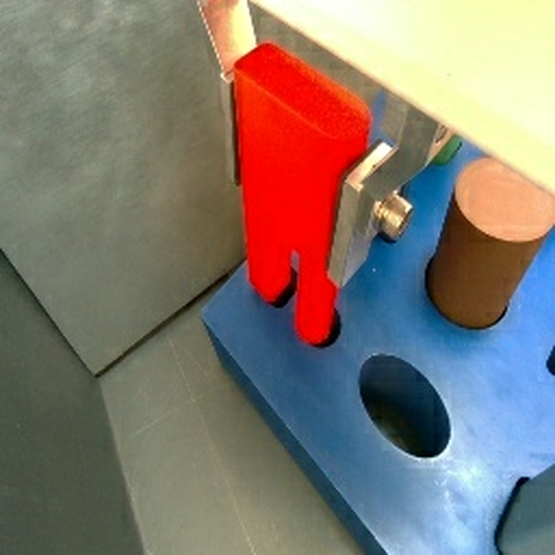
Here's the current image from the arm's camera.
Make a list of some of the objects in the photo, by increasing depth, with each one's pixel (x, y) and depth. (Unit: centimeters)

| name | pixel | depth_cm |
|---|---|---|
| brown cylinder | [495, 222] | 14.3 |
| blue board with holes | [419, 428] | 19.2 |
| green block | [452, 148] | 22.8 |
| gray block | [118, 207] | 24.2 |

